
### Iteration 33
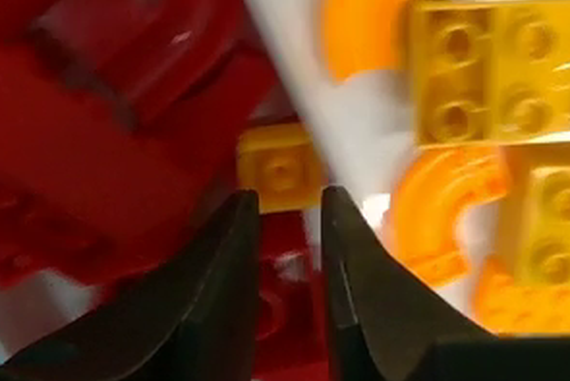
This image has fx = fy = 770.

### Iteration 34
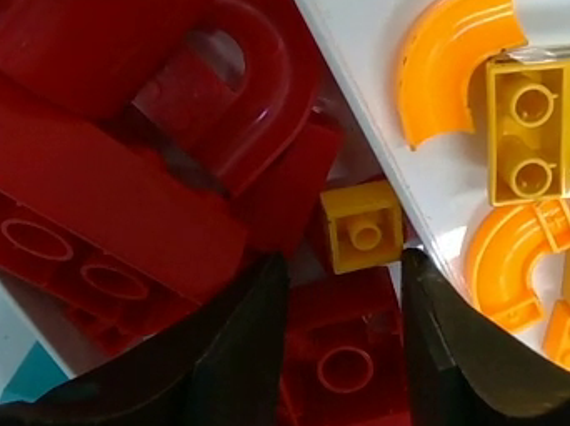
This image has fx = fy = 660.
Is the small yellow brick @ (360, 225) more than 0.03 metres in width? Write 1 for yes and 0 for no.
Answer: 0
